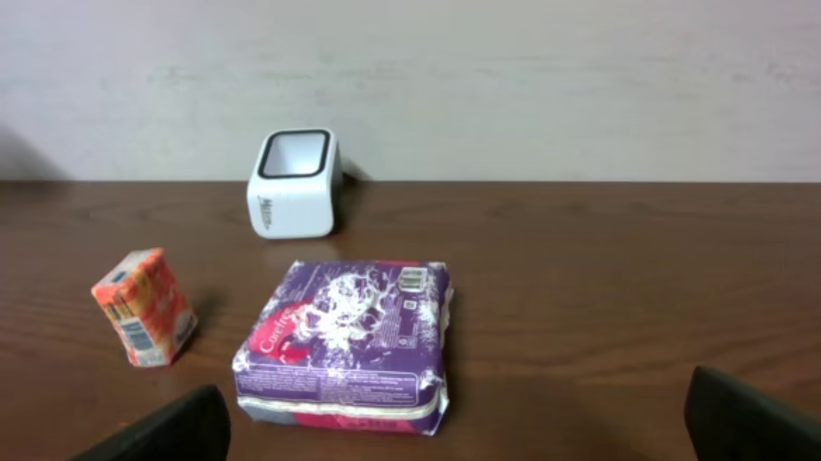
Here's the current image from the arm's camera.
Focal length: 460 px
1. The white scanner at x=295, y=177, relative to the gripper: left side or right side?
That's left.
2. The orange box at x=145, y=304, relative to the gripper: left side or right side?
That's left.
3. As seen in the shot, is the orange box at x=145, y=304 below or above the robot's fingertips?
The orange box at x=145, y=304 appears above the robot's fingertips in the shot.
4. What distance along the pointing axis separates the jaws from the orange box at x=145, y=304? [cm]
19.5 centimeters or so.
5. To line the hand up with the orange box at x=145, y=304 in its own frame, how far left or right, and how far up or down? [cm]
To center the orange box at x=145, y=304 on the tool axis, the gripper moves 20.8 centimeters to the left and 9.1 centimeters down.
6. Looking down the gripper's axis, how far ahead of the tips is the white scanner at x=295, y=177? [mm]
Something like 381 millimeters.
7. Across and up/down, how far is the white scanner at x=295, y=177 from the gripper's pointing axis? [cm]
It's 15.6 centimeters to the left and 5.4 centimeters down.
